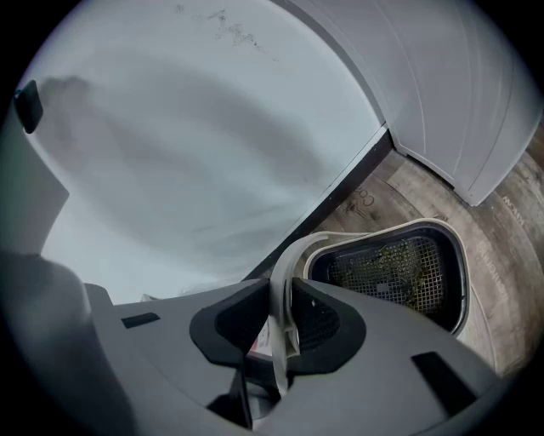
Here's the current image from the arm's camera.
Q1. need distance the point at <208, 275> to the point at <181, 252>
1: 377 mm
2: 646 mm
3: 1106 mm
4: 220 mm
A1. 4: 220 mm

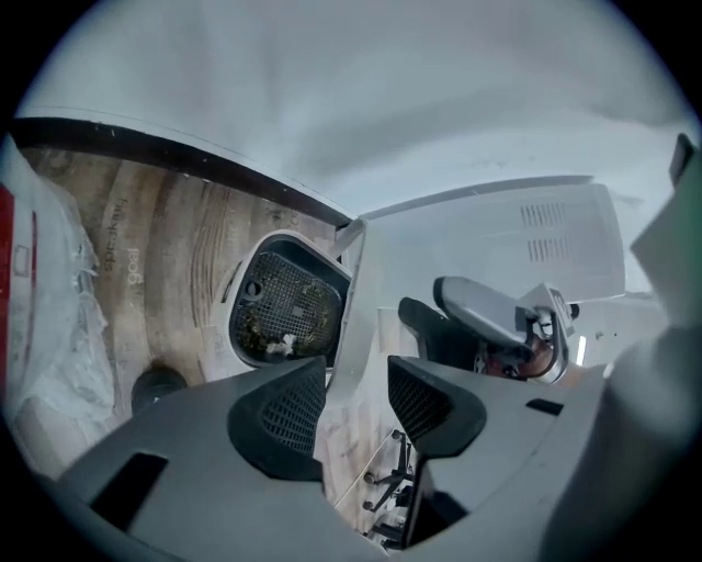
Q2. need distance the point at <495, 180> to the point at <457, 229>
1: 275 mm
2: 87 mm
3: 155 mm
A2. 3: 155 mm

